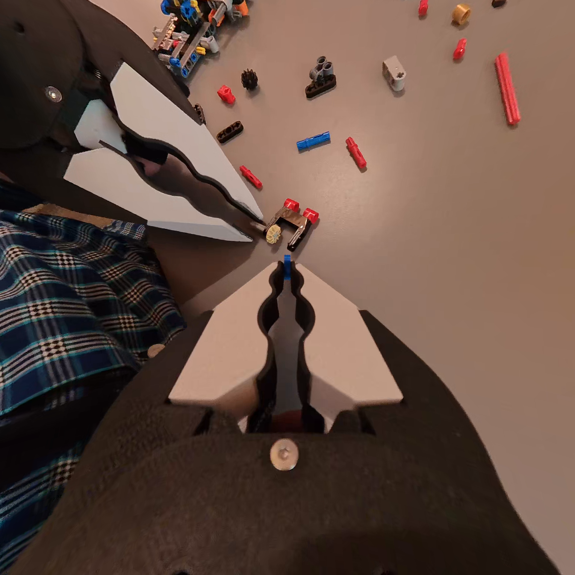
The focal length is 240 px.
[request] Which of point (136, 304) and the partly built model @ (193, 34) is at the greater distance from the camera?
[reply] The partly built model @ (193, 34)
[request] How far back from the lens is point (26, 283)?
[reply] 9.8 centimetres
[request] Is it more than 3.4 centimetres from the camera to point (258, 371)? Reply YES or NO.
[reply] YES
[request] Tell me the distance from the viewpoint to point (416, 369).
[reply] 7.2 centimetres
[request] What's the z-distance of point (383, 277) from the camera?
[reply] 14.5 centimetres
